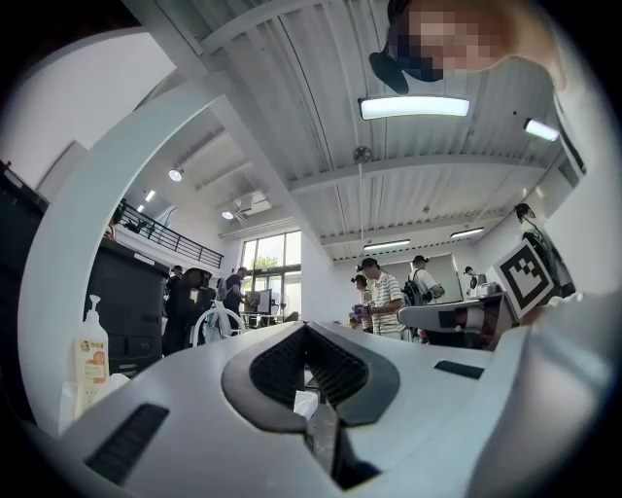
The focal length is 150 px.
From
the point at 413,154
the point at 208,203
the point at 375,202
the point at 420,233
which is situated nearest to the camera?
the point at 413,154

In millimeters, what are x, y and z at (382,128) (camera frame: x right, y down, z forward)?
(875, -1420, 1333)

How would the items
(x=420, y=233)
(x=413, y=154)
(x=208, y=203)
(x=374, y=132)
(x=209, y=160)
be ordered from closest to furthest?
1. (x=374, y=132)
2. (x=413, y=154)
3. (x=420, y=233)
4. (x=209, y=160)
5. (x=208, y=203)

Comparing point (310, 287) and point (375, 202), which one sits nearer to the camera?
point (375, 202)

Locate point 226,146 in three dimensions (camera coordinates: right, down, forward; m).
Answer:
(-2.897, -3.681, 4.222)

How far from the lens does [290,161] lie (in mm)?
1802

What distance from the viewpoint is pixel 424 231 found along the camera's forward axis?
3312 millimetres

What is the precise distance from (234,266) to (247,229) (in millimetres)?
1904

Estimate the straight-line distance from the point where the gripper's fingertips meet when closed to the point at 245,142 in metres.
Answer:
1.782

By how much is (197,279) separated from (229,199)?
21.504 feet

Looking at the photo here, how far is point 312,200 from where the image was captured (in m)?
2.534

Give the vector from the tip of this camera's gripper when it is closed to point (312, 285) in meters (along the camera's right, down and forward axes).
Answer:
(0.154, 1.305, 5.283)

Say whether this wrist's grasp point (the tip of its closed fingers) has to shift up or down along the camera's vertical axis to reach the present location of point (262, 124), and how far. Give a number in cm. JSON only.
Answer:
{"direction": "up", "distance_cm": 143.6}

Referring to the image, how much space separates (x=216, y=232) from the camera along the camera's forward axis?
6834mm

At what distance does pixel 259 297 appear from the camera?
269.2cm

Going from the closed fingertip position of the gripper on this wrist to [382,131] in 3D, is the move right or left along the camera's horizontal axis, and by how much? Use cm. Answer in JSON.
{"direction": "right", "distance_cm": 88.1}

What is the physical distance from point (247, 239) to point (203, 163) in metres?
4.041

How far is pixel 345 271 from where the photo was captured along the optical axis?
5.220 meters

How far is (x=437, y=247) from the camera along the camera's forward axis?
14.585 ft

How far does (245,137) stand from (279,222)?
5.070 metres

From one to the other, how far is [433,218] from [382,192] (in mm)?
1961

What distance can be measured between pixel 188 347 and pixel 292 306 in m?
4.943

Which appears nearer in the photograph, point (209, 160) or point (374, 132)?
point (374, 132)

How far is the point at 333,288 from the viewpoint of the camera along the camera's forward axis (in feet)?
16.894

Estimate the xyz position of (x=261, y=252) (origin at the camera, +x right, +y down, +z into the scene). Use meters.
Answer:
(-2.204, 0.152, 6.829)

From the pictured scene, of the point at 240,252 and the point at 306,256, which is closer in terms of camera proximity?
the point at 306,256

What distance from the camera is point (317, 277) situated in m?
5.439
